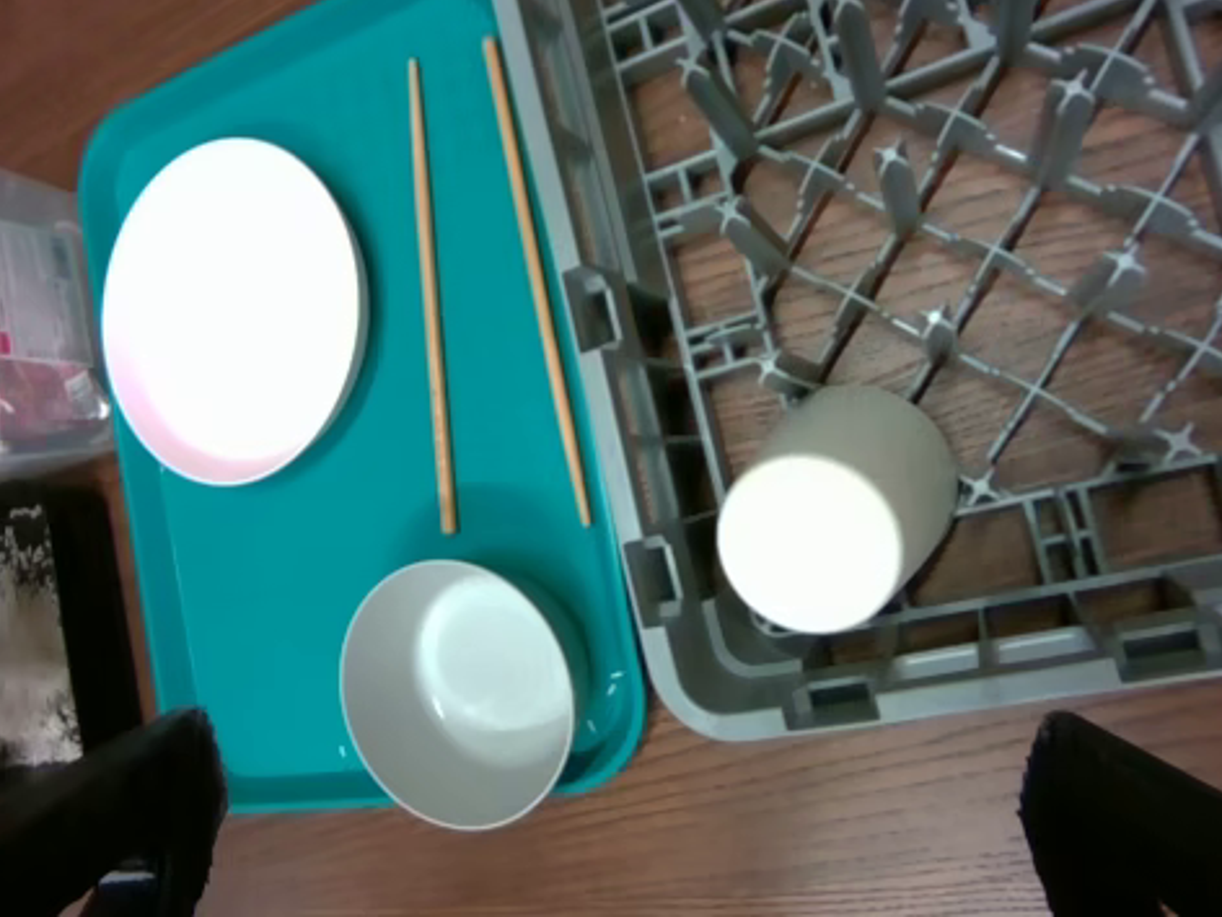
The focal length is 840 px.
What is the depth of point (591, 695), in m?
0.395
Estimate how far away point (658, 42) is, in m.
0.373
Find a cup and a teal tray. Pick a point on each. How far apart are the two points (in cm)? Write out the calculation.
Cup: pixel (837, 514), depth ~ 24.6 cm
Teal tray: pixel (267, 555), depth ~ 47.0 cm
Gap across the image ~ 26.4 cm
Depth gap = 47.0 - 24.6 = 22.4 cm
Total distance = sqrt(gap across the image**2 + depth gap**2) = sqrt(26.4**2 + 22.4**2) = 34.6 cm
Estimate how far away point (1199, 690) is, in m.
0.307
